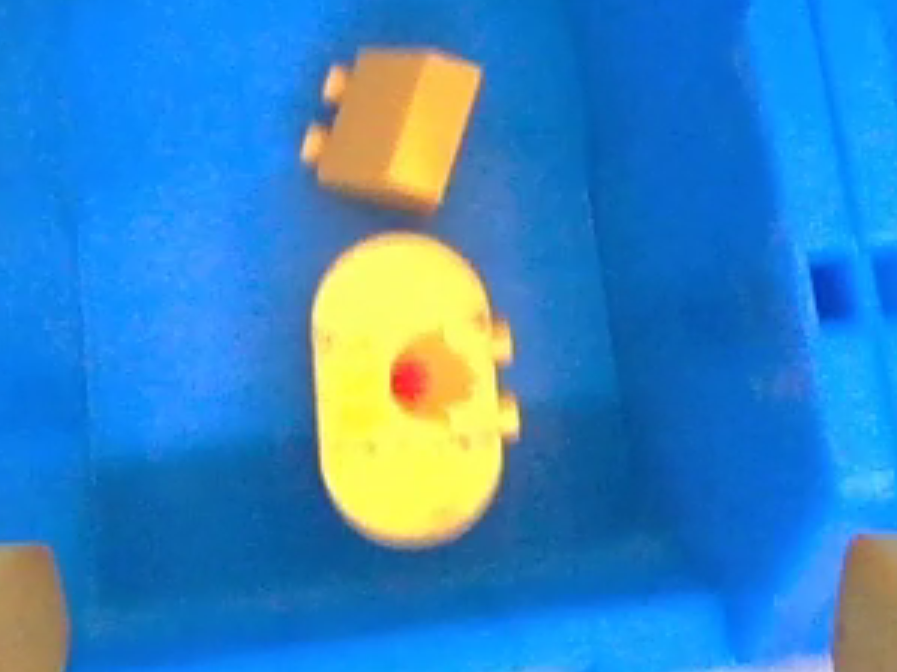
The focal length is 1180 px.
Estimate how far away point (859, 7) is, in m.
0.194
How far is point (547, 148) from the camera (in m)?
0.297
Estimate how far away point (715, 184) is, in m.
0.216
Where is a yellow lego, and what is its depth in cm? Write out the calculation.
Location: (418, 418)
Edge pixels: (407, 234), (423, 545)
Apparent span = √((423 − 407)² + (545 − 234)²) = 311 px
Actual span ≈ 6.5 cm
Distance from the camera = focal length × actual span / apparent span = 1180 × 6.5 / 311 = 24.7 cm
